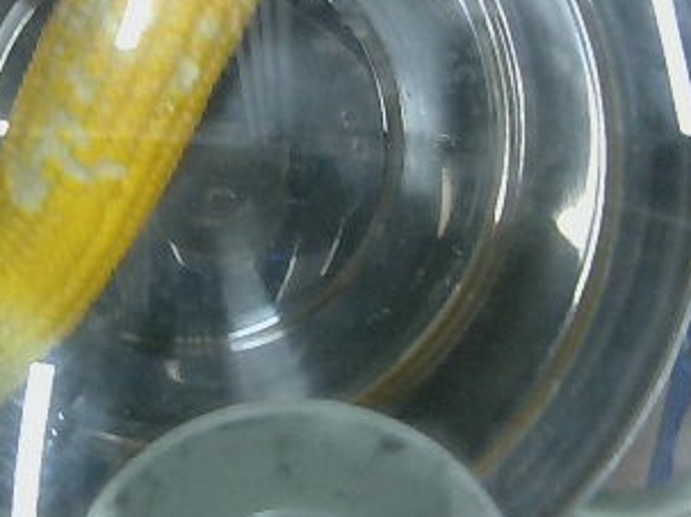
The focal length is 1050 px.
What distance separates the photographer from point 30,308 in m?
0.26

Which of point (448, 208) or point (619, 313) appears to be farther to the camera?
point (448, 208)

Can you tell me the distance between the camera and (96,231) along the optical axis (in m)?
0.26

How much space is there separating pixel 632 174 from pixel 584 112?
0.02m

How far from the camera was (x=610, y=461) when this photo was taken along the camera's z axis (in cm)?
26.6

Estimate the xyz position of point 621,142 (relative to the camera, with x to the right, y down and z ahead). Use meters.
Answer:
(0.061, -0.026, 0.242)

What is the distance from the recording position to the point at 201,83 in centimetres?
25.7

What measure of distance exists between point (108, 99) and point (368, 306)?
0.09 meters

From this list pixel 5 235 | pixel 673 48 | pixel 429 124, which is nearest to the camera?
pixel 673 48

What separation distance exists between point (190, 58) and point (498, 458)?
0.13 metres

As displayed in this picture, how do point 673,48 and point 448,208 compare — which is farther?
point 448,208

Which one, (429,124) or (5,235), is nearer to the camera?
(5,235)

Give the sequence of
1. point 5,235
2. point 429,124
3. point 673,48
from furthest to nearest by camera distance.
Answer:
point 429,124
point 5,235
point 673,48

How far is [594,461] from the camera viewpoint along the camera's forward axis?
0.870 ft

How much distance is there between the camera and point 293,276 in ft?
0.98

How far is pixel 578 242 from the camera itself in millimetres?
265

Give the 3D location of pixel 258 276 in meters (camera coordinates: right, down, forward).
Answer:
(-0.025, 0.005, 0.300)

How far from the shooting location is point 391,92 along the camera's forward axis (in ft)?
0.88

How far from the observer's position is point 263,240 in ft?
0.94

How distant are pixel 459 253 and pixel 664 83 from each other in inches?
3.24

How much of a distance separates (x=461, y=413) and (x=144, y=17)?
0.432 ft

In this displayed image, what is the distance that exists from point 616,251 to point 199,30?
11.3 cm

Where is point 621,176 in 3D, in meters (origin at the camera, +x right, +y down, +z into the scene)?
(0.062, -0.019, 0.249)
